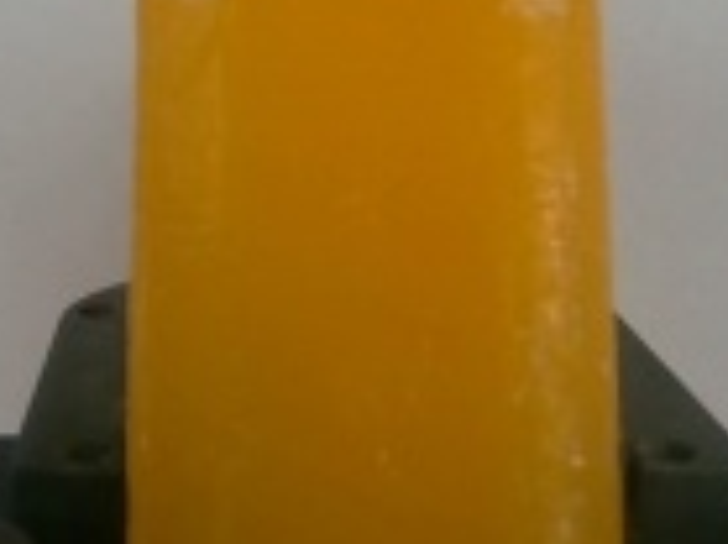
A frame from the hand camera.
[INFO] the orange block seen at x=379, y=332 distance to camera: 7 centimeters
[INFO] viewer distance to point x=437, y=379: 7 centimeters
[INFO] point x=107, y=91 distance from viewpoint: 17 centimeters
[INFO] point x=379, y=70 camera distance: 7 centimeters
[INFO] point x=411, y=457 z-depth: 7 centimeters
